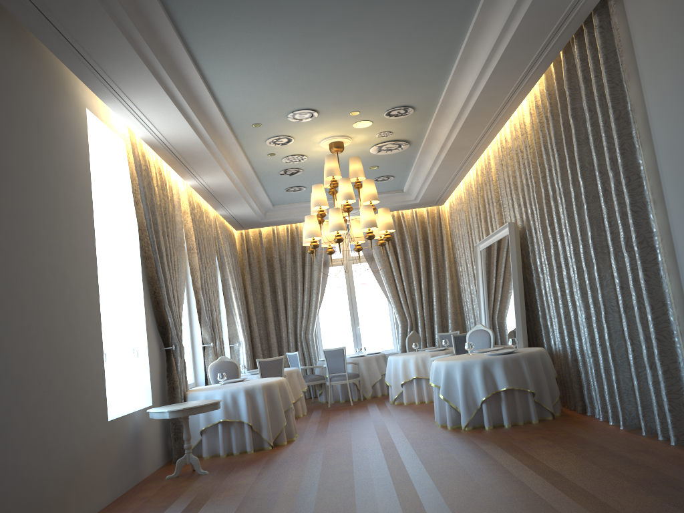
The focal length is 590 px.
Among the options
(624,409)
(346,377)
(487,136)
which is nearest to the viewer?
(624,409)

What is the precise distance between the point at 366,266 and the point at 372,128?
1215 centimetres

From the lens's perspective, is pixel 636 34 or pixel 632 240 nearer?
pixel 636 34

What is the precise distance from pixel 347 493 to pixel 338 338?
15525mm

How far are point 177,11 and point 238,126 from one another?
2921 mm

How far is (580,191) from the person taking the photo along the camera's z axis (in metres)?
6.73

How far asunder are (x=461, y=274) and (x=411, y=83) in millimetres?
6732

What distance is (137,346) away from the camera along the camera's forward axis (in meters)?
7.36

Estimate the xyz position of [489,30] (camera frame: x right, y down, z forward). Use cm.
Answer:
(153, -234, 614)

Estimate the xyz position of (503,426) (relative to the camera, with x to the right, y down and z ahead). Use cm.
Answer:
(195, 204, 712)

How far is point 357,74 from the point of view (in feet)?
22.9

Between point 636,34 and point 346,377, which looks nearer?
point 636,34

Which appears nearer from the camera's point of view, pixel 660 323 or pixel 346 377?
pixel 660 323

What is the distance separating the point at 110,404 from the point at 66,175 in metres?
3.06

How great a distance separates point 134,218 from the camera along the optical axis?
24.8 ft

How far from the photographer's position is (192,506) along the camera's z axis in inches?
205

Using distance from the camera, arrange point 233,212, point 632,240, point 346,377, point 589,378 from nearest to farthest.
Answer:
point 632,240 → point 589,378 → point 346,377 → point 233,212

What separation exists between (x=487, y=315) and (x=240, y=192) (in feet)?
16.1

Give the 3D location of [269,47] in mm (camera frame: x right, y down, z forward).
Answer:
(-743, -2147, 6073)

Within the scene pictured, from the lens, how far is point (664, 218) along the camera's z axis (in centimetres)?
523

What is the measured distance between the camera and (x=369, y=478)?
541 cm

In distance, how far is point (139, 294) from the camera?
7.45 meters

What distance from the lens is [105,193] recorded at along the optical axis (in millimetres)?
7623
